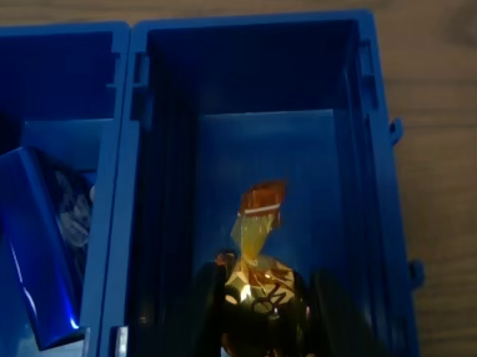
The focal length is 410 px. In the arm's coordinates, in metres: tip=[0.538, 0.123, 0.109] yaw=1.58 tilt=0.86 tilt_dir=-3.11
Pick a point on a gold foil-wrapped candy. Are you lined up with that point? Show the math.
Gold foil-wrapped candy: pixel (264, 318)
Spot straight below the gripper: (283, 268)
Offset right in the image ~ -0.003 m
Offset up in the image ~ -0.011 m
Image right, in the arm's axes = (cos(yaw), sin(yaw)) = (cos(1.58), sin(1.58)) = (-0.009, 1.000)
Image up, in the arm's axes = (-sin(yaw), cos(yaw)) = (-1.000, -0.009)
Move = offset right * image right + offset up * image up = -0.003 * (-0.009, 1.000) + (-0.011) * (-1.000, -0.009) = (0.011, -0.003) m
Goal = tip + move = (0.538, 0.123) + (0.011, -0.003) = (0.549, 0.120) m
Distance to move = sqrt(0.011**2 + (-0.003)**2) = 0.011 m
Lined up (within 0.02 m)? 0.011 < 0.02, so yes
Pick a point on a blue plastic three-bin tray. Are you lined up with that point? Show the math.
Blue plastic three-bin tray: pixel (202, 106)
Spot straight below the gripper: (283, 268)
Offset right in the image ~ -0.048 m
Offset up in the image ~ 0.091 m
Image right, in the arm's axes = (cos(yaw), sin(yaw)) = (cos(1.58), sin(1.58)) = (-0.009, 1.000)
Image up, in the arm's axes = (-sin(yaw), cos(yaw)) = (-1.000, -0.009)
Move = offset right * image right + offset up * image up = -0.048 * (-0.009, 1.000) + 0.091 * (-1.000, -0.009) = (-0.091, -0.049) m
Goal = tip + move = (0.538, 0.123) + (-0.091, -0.049) = (0.447, 0.074) m
Distance to move = sqrt((-0.091)**2 + (-0.049)**2) = 0.103 m
Lined up (within 0.02 m)? 0.103 >= 0.02, so no
